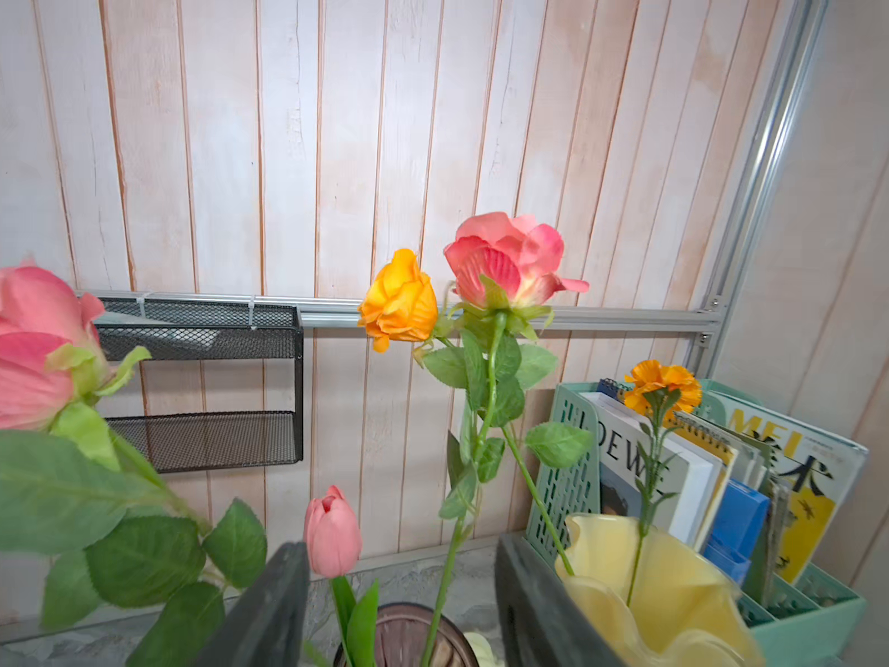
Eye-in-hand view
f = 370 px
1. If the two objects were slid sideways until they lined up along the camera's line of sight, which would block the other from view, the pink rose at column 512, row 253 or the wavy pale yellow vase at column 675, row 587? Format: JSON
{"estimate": "the pink rose"}
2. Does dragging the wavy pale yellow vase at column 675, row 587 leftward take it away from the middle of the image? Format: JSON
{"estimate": "no"}
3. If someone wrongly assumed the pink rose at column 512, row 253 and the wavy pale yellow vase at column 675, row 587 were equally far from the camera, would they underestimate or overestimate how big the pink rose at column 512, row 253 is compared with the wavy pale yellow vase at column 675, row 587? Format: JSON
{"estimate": "overestimate"}
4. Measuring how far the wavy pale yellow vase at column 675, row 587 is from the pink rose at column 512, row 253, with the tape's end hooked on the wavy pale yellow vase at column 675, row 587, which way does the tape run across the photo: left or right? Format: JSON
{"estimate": "left"}
